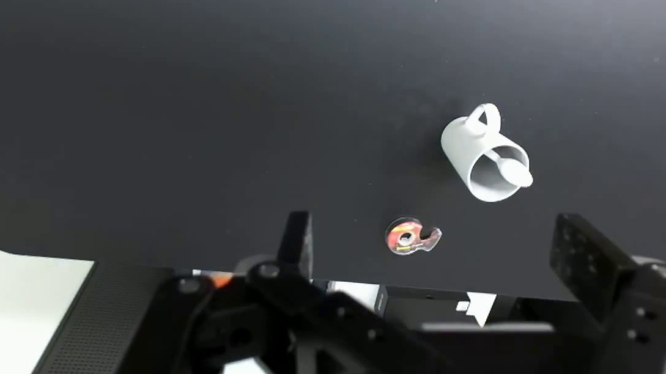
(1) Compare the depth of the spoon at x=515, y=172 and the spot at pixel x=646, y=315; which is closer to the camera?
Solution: spot at pixel x=646, y=315
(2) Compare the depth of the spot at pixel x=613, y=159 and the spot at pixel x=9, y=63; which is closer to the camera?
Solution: spot at pixel x=9, y=63
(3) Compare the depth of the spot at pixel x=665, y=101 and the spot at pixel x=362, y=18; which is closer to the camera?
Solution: spot at pixel x=362, y=18
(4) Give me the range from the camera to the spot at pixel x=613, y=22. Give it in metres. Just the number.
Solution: 0.640
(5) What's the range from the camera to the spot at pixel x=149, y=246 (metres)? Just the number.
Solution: 0.728
